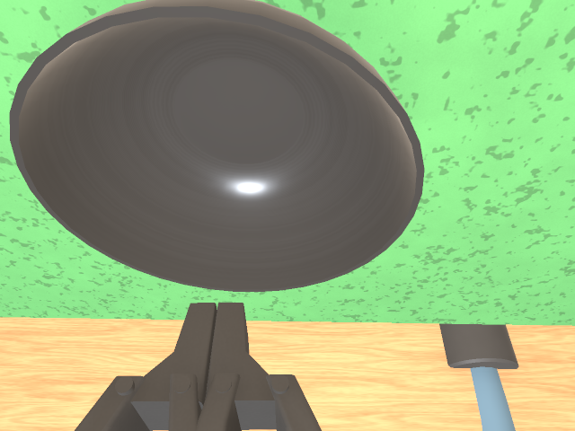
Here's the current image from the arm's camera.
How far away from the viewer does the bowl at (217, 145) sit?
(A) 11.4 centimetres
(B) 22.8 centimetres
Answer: (B) 22.8 centimetres
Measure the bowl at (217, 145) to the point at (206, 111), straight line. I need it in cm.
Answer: 2.3 centimetres
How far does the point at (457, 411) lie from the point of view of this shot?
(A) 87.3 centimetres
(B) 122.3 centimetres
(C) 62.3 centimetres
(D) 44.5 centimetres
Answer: (D) 44.5 centimetres
